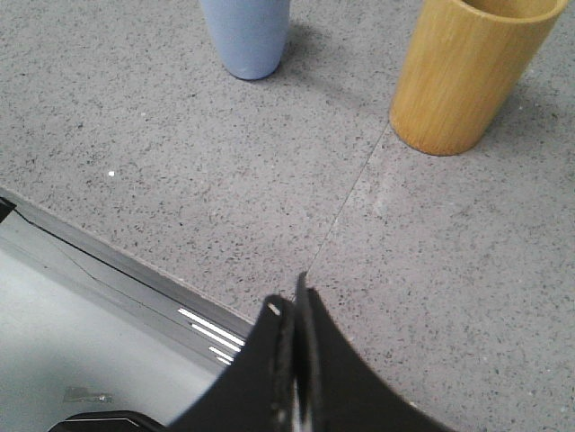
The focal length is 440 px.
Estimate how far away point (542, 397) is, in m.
0.277
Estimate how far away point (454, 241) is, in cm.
32.9
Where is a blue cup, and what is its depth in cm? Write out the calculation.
Position in the image: (248, 29)
Opposite edges: (213, 40), (285, 40)
Apparent size = 285 - 213 = 72 px
Physical size ≈ 6.0 cm
Depth = focal length × physical size / apparent size = 440 × 6.0 / 72 = 36.7 cm
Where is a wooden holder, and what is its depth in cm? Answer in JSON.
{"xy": [472, 49], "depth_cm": 27.0}
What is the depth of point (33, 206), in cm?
34.9
